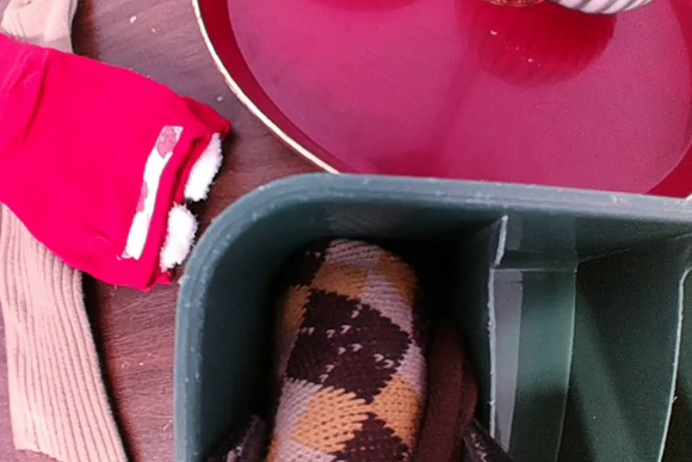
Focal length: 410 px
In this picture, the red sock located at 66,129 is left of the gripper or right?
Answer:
I'm going with left.
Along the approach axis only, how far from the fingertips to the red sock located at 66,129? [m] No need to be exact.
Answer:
It's 0.09 metres.
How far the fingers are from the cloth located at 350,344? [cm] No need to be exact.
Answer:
I estimate 3 centimetres.
